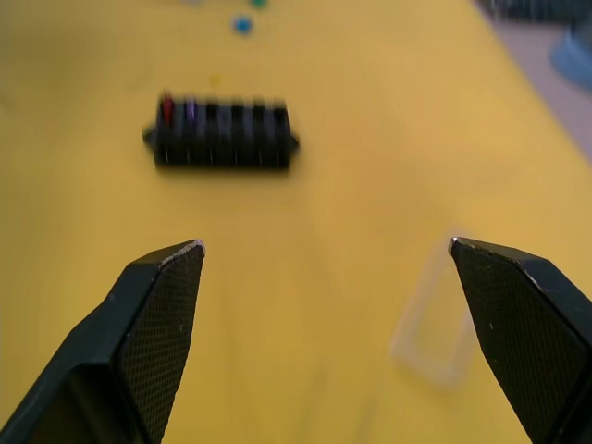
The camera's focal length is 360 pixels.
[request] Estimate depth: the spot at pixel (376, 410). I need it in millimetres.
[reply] Roughly 177 millimetres.
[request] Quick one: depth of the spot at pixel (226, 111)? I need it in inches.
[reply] Roughly 9.6 inches.
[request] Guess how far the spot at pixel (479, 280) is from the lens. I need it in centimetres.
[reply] Roughly 8.9 centimetres.
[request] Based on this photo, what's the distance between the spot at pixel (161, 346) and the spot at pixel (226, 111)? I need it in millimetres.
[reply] Roughly 201 millimetres.
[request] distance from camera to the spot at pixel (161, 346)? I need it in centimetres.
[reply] Roughly 7.0 centimetres.
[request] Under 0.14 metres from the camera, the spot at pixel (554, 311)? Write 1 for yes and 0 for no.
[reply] 1
